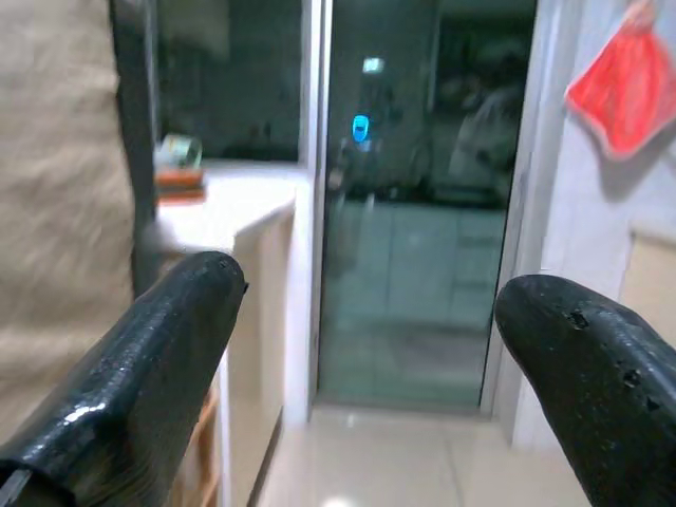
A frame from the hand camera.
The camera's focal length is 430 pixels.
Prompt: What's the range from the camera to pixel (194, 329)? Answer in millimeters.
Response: 77 millimeters

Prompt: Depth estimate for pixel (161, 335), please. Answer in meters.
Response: 0.066 meters

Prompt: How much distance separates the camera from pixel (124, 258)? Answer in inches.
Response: 19.9 inches

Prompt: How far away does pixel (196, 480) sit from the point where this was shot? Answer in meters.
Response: 0.786 meters

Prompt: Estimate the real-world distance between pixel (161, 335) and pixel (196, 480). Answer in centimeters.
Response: 85.7 centimeters

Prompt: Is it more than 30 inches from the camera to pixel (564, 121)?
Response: Yes

